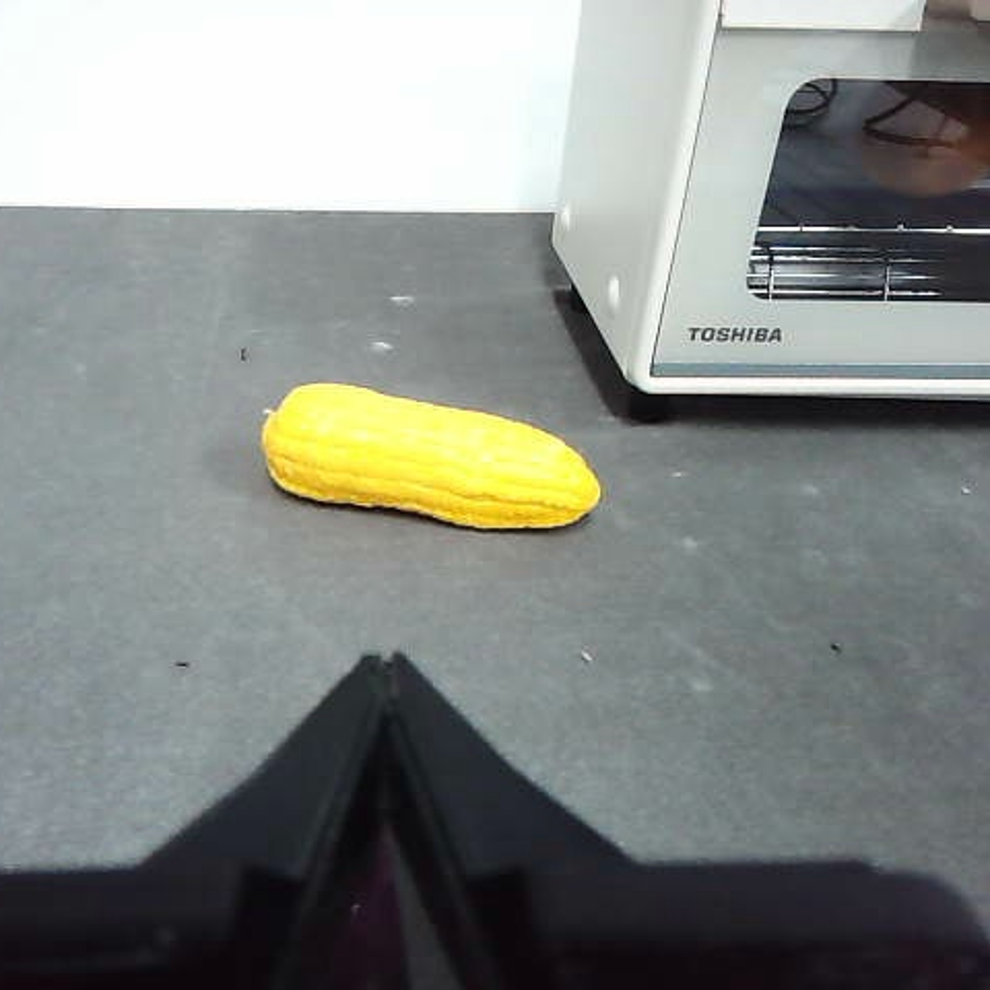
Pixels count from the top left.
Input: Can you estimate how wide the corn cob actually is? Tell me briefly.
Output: About 4.4 centimetres.
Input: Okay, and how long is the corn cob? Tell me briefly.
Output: 13.7 centimetres end to end.
